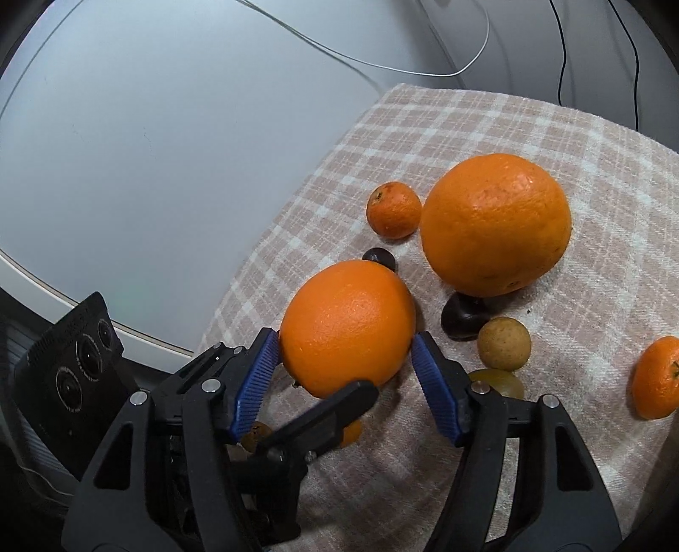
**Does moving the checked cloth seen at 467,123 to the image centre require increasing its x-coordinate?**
No.

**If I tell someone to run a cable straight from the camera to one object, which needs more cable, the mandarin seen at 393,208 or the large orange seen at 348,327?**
The mandarin.

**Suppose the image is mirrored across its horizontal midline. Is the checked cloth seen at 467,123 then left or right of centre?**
Right.

